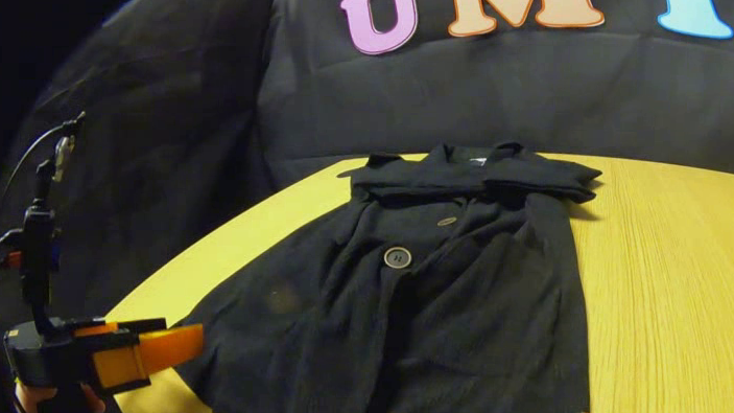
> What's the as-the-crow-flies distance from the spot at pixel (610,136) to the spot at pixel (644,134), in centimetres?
7.4 centimetres
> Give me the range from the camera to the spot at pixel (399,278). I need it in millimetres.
221 millimetres
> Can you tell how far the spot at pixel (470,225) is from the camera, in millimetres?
309 millimetres
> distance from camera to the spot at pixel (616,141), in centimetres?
56.4 centimetres
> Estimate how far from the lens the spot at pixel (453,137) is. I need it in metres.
0.816 metres
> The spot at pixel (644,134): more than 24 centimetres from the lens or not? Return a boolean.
true
